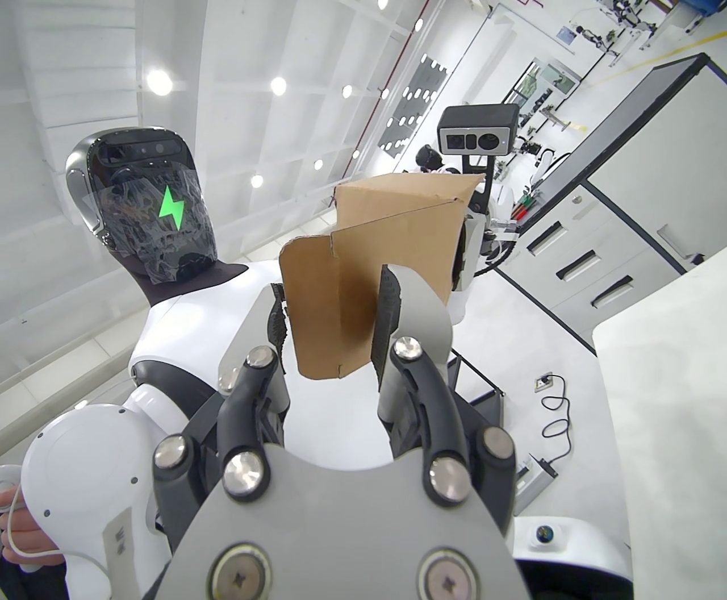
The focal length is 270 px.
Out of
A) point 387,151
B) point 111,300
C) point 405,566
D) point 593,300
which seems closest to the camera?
point 405,566

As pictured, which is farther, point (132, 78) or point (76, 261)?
point (76, 261)

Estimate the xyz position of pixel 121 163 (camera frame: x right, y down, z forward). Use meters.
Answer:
(-0.297, -0.169, 0.346)

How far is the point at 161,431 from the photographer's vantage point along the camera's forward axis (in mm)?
298

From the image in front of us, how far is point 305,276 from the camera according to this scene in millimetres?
116

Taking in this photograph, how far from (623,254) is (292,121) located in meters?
5.56

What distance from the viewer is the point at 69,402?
12.464ft

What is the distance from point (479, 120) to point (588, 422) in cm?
163.6

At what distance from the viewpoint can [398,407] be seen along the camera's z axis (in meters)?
0.08

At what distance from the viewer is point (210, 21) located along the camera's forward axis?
319.9 centimetres

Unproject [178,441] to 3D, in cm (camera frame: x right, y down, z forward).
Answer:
(-4.3, 3.8, 6.8)

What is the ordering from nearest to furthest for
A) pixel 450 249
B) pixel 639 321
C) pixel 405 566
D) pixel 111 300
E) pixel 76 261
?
pixel 405 566 → pixel 450 249 → pixel 639 321 → pixel 76 261 → pixel 111 300

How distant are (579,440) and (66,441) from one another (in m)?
1.75

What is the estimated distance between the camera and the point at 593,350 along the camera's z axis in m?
0.97

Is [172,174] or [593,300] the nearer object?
[172,174]

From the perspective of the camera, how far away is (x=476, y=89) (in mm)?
5604

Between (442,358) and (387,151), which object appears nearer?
(442,358)

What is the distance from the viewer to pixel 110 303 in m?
4.26

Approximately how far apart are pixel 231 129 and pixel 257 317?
5.20 m

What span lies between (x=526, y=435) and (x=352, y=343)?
6.073 ft

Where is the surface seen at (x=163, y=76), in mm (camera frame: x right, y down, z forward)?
(-2389, -2808, 3356)

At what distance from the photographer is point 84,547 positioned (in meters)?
0.21

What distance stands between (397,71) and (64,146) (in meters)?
6.45
